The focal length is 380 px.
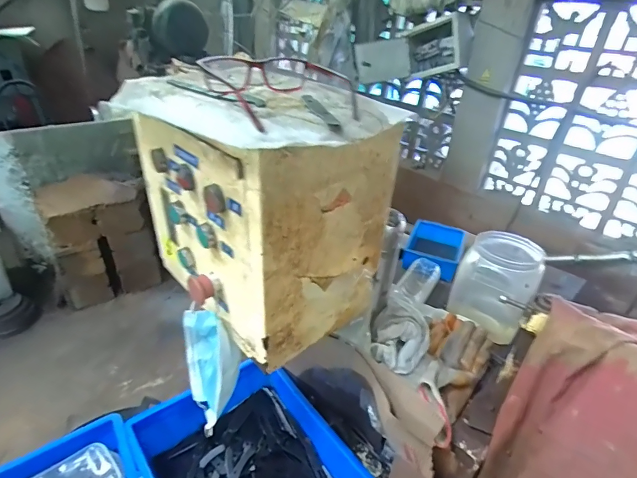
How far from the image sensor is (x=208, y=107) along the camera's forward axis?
37.8 cm

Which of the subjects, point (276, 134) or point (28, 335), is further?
point (28, 335)

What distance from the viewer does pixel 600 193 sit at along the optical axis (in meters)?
2.02

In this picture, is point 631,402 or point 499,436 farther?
point 499,436

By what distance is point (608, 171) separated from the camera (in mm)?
1979

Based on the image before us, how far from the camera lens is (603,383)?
0.43 meters

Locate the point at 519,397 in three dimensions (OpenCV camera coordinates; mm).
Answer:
(263, 207, 496)

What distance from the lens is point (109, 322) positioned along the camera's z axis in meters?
1.78

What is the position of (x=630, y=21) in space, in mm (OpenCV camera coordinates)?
(1447, -1009, 1751)

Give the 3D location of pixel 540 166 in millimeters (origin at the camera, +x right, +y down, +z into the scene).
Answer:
(1294, -420, 2205)

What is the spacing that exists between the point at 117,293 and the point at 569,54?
105.00 inches

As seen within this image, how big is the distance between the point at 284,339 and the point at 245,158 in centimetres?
23.0

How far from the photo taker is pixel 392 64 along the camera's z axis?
2.42 metres

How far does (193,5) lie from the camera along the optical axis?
85.83 inches

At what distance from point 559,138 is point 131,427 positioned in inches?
92.77

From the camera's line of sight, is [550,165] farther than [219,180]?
Yes

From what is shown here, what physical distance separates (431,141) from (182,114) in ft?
8.65

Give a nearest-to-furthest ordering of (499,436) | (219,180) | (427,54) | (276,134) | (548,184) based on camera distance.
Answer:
(276,134) → (219,180) → (499,436) → (548,184) → (427,54)

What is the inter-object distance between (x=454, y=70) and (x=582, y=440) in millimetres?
2397

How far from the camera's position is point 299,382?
0.77 meters

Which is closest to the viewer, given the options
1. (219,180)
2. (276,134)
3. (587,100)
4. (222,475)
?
(276,134)

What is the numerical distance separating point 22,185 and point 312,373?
1906mm

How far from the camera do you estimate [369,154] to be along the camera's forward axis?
407mm
